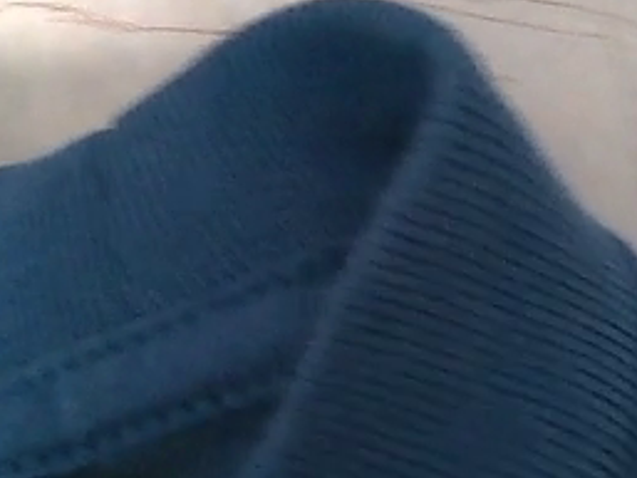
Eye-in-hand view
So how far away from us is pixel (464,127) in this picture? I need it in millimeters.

approx. 74 mm

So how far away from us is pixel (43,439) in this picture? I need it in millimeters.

approx. 83 mm

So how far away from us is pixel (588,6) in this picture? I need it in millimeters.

approx. 103 mm

